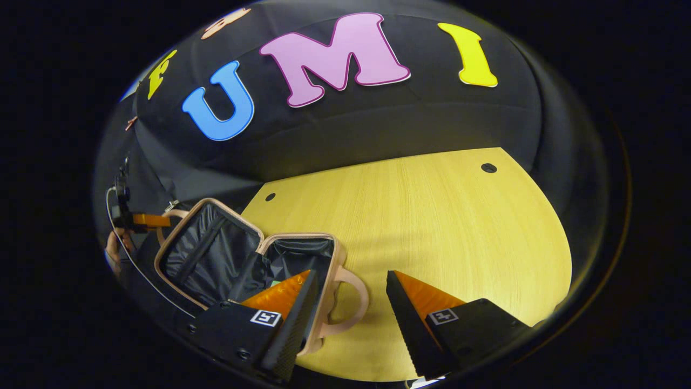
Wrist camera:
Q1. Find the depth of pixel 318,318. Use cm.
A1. ~21.7cm

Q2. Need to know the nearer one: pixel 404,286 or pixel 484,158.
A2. Pixel 404,286

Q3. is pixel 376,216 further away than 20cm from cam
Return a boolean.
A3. True

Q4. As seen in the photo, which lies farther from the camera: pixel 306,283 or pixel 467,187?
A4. Pixel 467,187

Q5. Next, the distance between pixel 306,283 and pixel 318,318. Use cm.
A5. ~18.0cm

